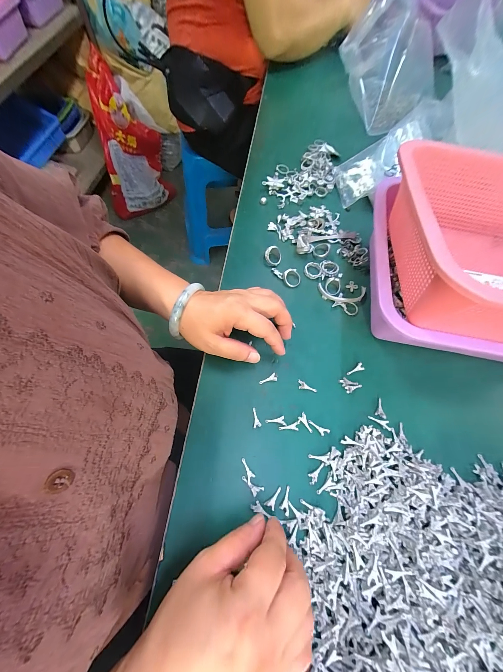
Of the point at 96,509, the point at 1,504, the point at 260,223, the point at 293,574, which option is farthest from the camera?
the point at 260,223

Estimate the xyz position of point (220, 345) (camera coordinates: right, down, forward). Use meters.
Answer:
(-0.032, 0.010, 0.243)

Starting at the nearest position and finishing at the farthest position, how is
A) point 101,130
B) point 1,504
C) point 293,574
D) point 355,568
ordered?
point 1,504, point 293,574, point 355,568, point 101,130

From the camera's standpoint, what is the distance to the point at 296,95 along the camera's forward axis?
1.637 feet

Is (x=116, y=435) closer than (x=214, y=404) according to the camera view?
Yes

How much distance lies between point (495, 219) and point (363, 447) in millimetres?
321

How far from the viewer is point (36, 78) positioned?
1.02 meters

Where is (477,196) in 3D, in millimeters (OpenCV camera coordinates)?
(264, -163, 273)

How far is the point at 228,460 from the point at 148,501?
0.253 ft

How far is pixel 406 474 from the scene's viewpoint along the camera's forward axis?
0.764 feet

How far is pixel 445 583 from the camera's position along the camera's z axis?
195 mm

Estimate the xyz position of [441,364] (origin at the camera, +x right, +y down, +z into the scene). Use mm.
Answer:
(240, 36, 294)

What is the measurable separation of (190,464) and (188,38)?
968mm

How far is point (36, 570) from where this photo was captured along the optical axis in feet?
0.38

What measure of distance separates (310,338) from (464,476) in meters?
0.21

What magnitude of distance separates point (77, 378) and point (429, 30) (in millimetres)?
814

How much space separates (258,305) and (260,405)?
11.0cm

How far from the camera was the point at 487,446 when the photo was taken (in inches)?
10.26

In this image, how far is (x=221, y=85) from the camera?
59.3 centimetres

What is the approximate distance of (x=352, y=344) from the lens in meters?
0.29

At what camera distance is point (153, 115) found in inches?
47.20

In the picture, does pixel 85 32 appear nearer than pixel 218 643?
No
